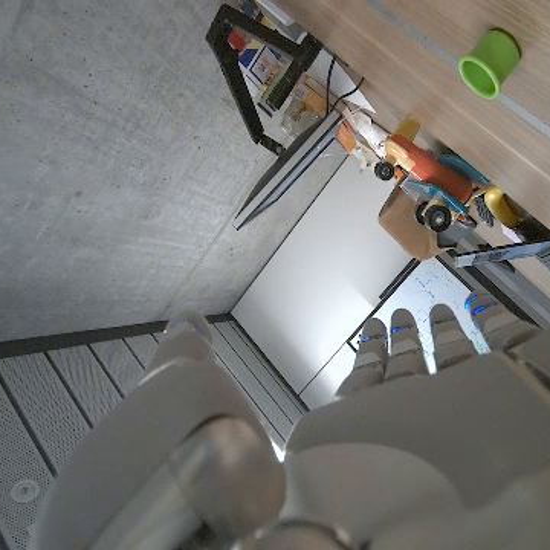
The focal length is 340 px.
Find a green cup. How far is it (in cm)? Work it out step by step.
Location: (486, 66)
Endpoints: (475, 46), (506, 77)
Span in pixels = sqrt((506 - 475)**2 + (77 - 46)**2) = 44 px
True span ~ 4.0 cm
Distance from the camera = focal length * true span / span in pixels = 340 * 4.0 / 44 = 30.9 cm
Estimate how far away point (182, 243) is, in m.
1.89
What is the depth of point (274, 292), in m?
2.77
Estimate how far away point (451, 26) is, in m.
0.36
